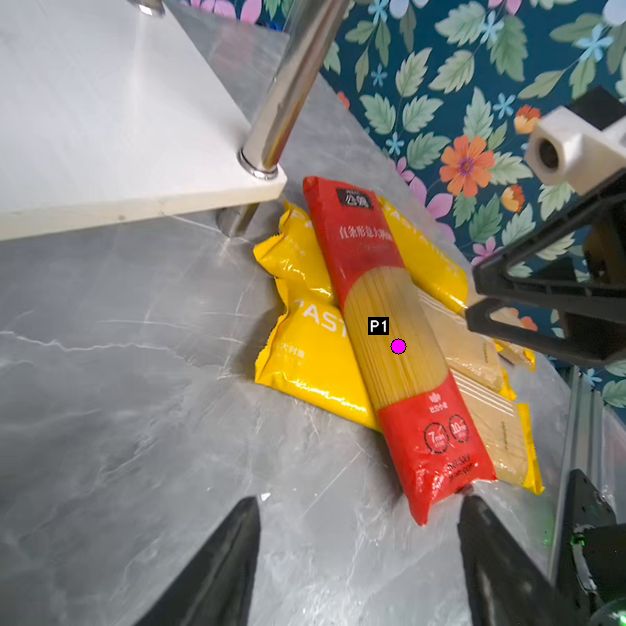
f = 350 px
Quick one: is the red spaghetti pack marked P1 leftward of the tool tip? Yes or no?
no
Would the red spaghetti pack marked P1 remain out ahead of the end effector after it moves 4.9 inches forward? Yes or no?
yes
